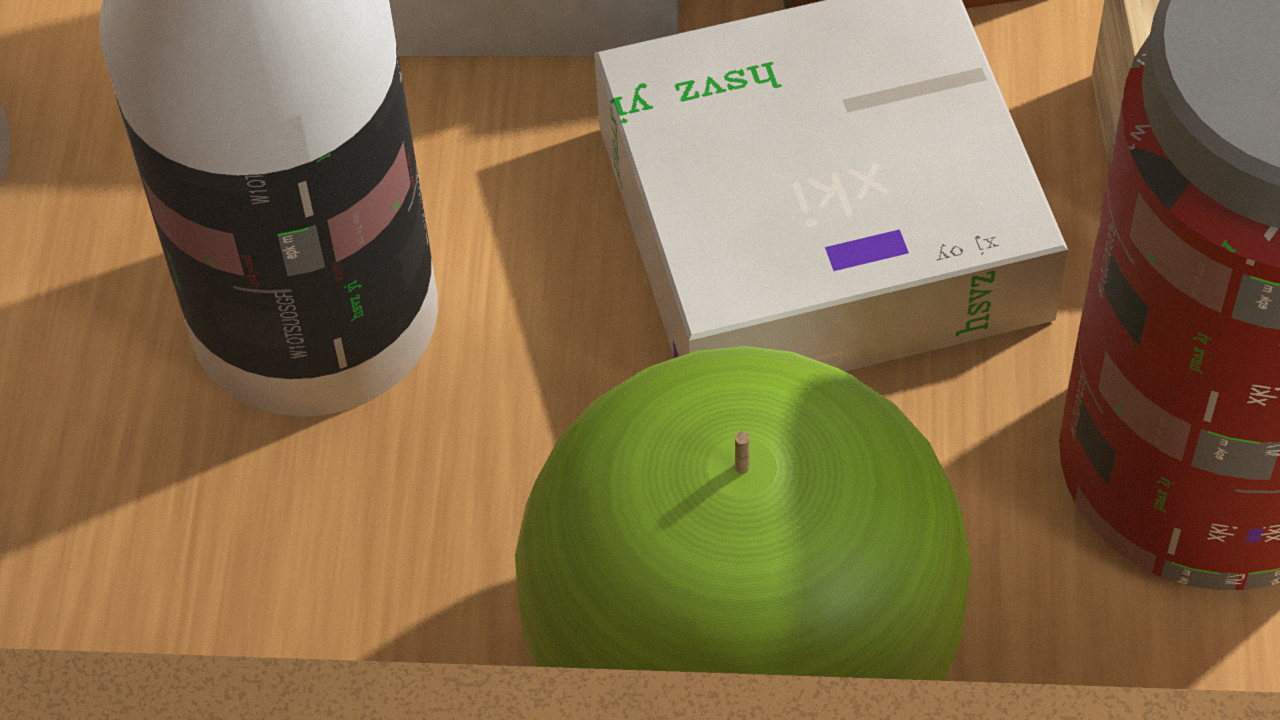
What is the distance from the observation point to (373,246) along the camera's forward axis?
0.548 m

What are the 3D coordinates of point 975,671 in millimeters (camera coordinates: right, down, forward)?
(66, 61, 551)

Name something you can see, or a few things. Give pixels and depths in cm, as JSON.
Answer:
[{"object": "box", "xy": [829, 183], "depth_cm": 58.0}]

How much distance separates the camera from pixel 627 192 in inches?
23.72

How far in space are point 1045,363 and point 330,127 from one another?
167 millimetres

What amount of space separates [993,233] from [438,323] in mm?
120

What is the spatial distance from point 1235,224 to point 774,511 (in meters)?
0.092

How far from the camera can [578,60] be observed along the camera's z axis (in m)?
0.636

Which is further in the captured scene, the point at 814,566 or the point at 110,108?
the point at 110,108

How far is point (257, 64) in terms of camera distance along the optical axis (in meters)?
0.496

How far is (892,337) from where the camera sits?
58.1cm

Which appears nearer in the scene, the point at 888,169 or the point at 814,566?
the point at 814,566

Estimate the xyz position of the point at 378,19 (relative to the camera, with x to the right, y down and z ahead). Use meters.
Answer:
(-0.048, -0.062, 0.512)

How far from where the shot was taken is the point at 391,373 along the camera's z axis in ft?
1.923

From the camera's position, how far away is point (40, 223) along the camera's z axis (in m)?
0.616

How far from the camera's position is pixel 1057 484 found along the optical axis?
1.879 feet

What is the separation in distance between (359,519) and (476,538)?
2.5 centimetres

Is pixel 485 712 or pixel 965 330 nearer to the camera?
pixel 485 712
